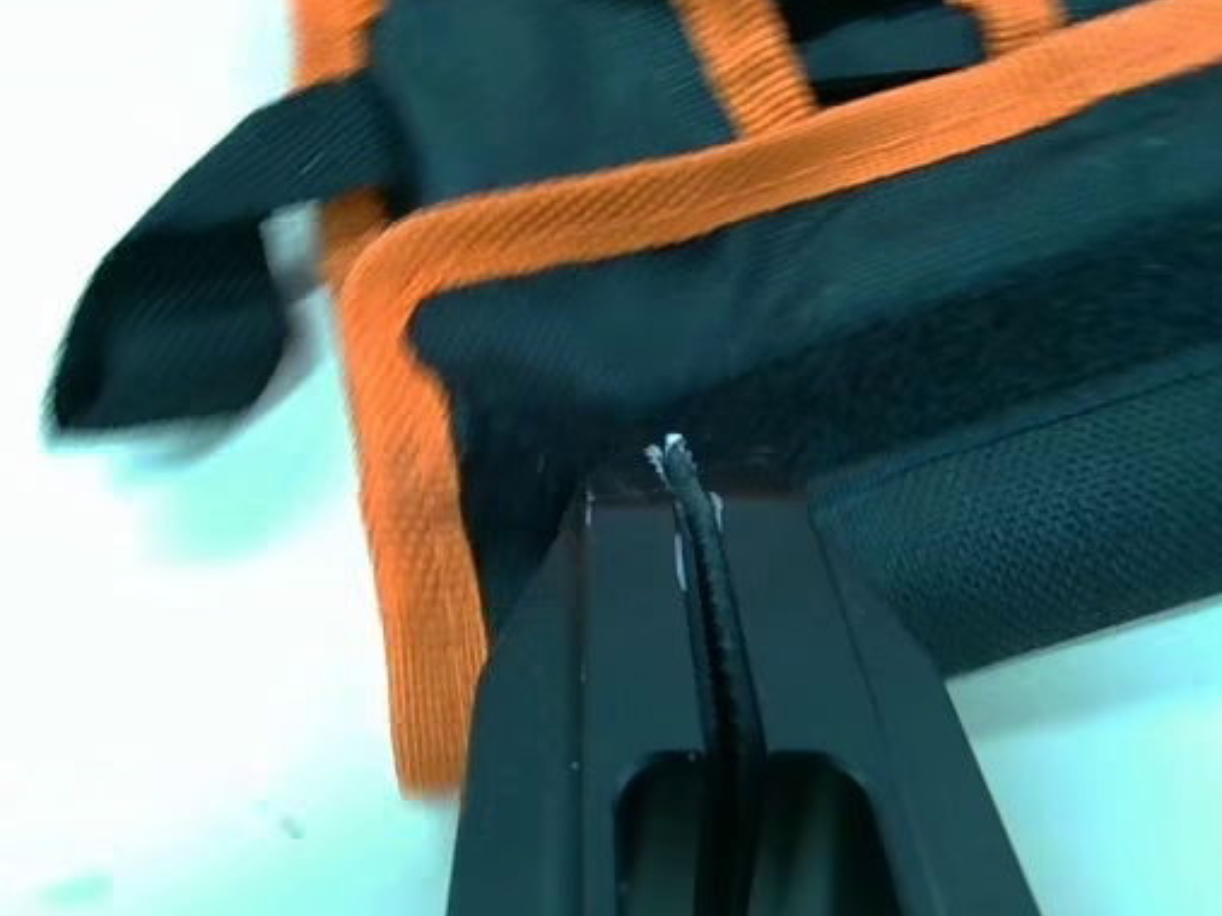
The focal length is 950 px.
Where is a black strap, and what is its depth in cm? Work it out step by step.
Location: (177, 336)
Edge pixels: (116, 427), (342, 82)
Apparent size = sqrt((342 - 116)^2 + (427 - 82)^2) = 412 px
True size: about 5.0 cm
Depth = focal length * true size / apparent size = 950 * 5.0 / 412 = 11.5 cm
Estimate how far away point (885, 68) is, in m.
0.117
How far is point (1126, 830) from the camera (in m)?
0.090
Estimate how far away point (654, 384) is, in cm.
10.2
